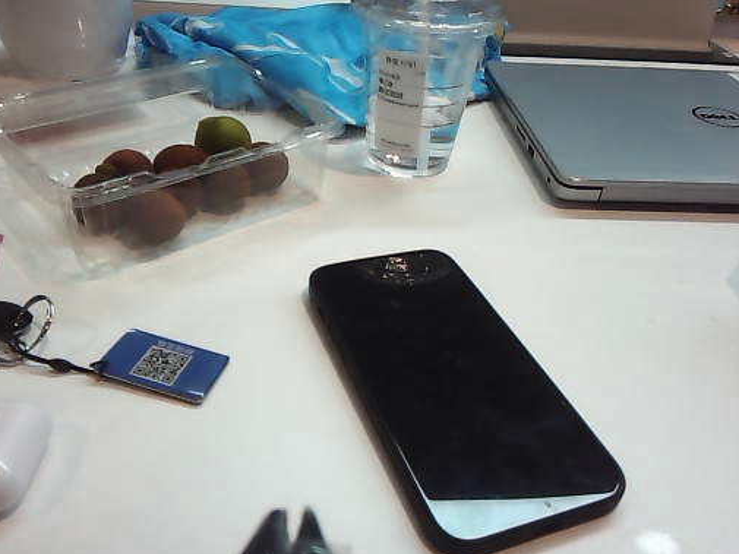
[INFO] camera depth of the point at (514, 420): 271 millimetres
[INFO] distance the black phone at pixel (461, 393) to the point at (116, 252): 187 millimetres
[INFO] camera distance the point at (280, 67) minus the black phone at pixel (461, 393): 230 millimetres
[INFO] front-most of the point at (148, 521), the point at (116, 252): the point at (148, 521)
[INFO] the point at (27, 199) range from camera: 391 millimetres
